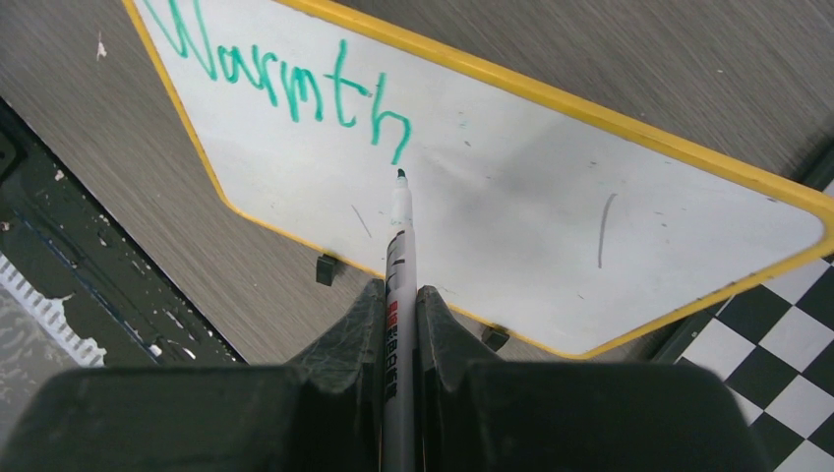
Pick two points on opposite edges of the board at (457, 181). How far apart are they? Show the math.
True size ≈ 29.2 cm
Endpoints: (154, 61), (736, 292)
Size in pixels = sqrt((736 - 154)^2 + (292 - 61)^2) = 626 px
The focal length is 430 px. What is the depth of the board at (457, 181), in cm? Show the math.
Distance = focal length * true size / size in pixels = 430 * 29.2 / 626 = 20.1 cm
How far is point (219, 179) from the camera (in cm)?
30.1
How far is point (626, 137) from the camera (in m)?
0.14
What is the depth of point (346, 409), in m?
0.05
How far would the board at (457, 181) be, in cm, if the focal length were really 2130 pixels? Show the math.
Distance = focal length * true size / size in pixels = 2130 * 29.2 / 626 = 99.4 cm
